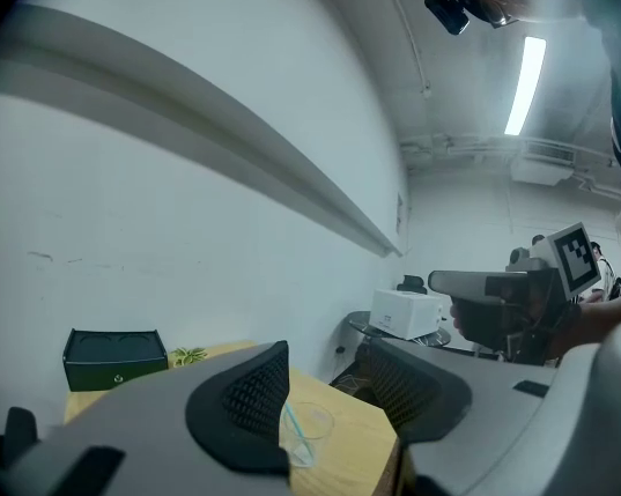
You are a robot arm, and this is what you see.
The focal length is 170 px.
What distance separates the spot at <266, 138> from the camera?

about 0.55 m

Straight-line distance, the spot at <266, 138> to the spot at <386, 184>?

about 1.44 m

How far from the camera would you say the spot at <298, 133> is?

about 0.59 m

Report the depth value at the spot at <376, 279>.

about 2.01 m

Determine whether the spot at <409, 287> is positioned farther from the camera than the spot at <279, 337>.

yep

